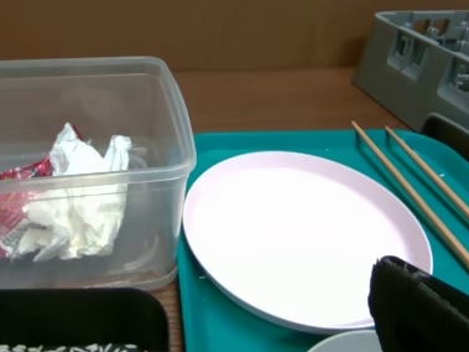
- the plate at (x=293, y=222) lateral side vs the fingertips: Right.
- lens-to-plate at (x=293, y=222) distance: 334 millimeters.
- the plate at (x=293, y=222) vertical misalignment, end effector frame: 144 millimeters down.
